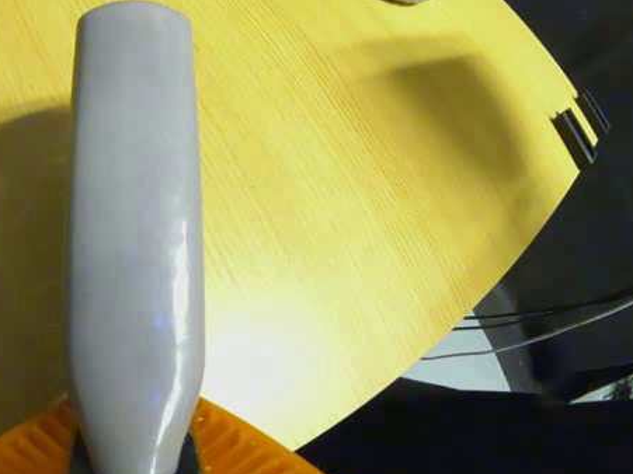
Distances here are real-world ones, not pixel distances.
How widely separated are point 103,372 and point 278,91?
221 mm

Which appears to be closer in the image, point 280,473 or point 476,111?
point 280,473

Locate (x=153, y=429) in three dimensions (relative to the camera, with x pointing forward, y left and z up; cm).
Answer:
(9.4, 3.4, -5.3)

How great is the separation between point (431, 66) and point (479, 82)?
0.076 meters

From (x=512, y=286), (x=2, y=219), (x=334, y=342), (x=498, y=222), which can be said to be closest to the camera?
(x=2, y=219)

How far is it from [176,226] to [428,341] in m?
0.209

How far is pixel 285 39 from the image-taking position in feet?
0.930

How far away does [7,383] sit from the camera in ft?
0.465

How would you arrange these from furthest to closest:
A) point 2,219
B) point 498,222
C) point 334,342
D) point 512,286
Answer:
point 512,286 > point 498,222 > point 334,342 > point 2,219

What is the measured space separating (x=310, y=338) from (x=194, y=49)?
197 millimetres

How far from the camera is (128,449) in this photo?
91 mm

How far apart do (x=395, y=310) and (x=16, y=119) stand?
0.235m

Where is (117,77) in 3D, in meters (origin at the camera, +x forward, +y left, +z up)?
(0.104, 0.051, 0.049)

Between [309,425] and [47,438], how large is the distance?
0.469 ft

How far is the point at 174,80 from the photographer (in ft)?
0.370

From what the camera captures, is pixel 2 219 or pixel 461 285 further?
pixel 461 285

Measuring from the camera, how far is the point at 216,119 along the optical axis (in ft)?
0.759

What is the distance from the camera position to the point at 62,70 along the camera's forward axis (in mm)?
192

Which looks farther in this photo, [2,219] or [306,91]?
[306,91]

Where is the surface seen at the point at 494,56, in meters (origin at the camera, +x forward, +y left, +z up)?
(0.464, -0.230, 0.219)

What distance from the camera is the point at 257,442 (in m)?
0.113

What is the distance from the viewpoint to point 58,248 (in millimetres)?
168

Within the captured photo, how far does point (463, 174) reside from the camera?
33.6 centimetres
